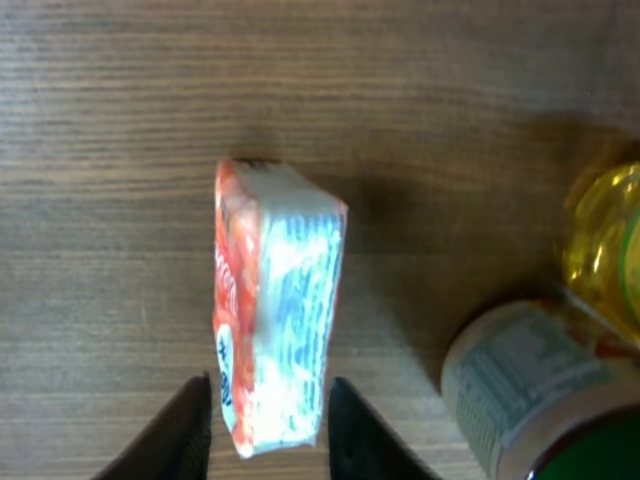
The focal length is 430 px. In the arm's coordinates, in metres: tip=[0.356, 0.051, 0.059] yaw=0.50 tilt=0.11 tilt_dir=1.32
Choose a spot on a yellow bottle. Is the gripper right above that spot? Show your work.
Yellow bottle: pixel (634, 215)
Where the gripper would land: (268, 398)
Offset right in the picture: about 0.115 m
Offset up in the picture: about 0.026 m
Picture right, in the arm's axes = (cos(yaw), sin(yaw)) = (cos(0.50), sin(0.50)) = (0.878, 0.479)
Picture up, in the arm's axes = (-sin(yaw), cos(yaw)) = (-0.479, 0.878)
Move = offset right * picture right + offset up * picture up = 0.115 * (0.878, 0.479) + 0.026 * (-0.479, 0.878) = (0.089, 0.078) m
New position = tip + move = (0.356, 0.051) + (0.089, 0.078) = (0.445, 0.129) m
Distance to move = sqrt(0.089^2 + 0.078^2) = 0.118 m
Lined up (within 0.02 m)? 0.118 >= 0.02, so no
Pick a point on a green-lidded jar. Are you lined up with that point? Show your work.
Green-lidded jar: pixel (568, 407)
Where the gripper would land: (268, 398)
Offset right in the picture: about 0.086 m
Offset up in the picture: about -0.021 m
Picture right, in the arm's axes = (cos(yaw), sin(yaw)) = (cos(0.50), sin(0.50)) = (0.878, 0.479)
Picture up, in the arm's axes = (-sin(yaw), cos(yaw)) = (-0.479, 0.878)
Move = offset right * picture right + offset up * picture up = 0.086 * (0.878, 0.479) + (-0.021) * (-0.479, 0.878) = (0.086, 0.023) m
New position = tip + move = (0.356, 0.051) + (0.086, 0.023) = (0.442, 0.074) m
Distance to move = sqrt(0.086^2 + 0.023^2) = 0.089 m
Lined up (within 0.02 m)? 0.089 >= 0.02, so no
